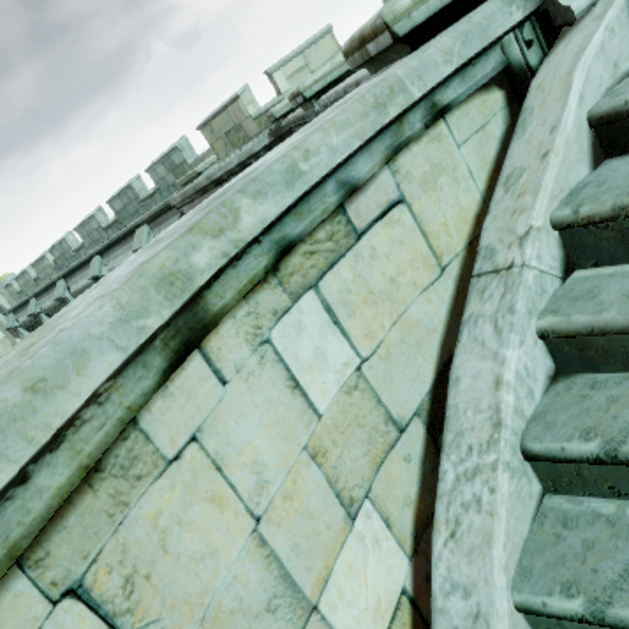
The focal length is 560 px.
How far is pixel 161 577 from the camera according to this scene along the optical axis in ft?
4.80

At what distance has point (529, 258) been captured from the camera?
2586mm

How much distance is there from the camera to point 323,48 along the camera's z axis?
1773 cm

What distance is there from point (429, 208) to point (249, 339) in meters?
1.28

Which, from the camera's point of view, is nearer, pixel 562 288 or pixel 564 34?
pixel 562 288

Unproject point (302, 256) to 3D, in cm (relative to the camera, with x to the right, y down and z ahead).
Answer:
(-7, -23, 234)

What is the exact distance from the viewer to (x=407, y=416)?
2642 mm

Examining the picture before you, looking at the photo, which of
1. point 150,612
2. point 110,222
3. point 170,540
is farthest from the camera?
point 110,222

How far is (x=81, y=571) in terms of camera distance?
1263 mm

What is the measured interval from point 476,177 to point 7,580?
275 centimetres

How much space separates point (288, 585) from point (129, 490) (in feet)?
2.34

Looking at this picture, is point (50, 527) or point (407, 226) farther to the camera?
point (407, 226)

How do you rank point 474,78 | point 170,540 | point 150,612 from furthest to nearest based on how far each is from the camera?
point 474,78, point 170,540, point 150,612

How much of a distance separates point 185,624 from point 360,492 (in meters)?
1.00

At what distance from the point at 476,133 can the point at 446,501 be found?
1.82 m

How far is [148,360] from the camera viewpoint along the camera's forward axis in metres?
1.58

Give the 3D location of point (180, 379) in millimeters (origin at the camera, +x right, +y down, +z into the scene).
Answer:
(-430, 209, 1731)

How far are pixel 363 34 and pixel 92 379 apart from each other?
266 centimetres

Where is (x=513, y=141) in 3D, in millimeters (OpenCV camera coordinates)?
(891, -788, 2936)

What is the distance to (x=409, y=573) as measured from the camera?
2.43m

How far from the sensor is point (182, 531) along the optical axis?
1581mm

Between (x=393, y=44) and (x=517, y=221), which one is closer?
(x=517, y=221)

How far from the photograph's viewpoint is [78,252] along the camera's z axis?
27825 mm
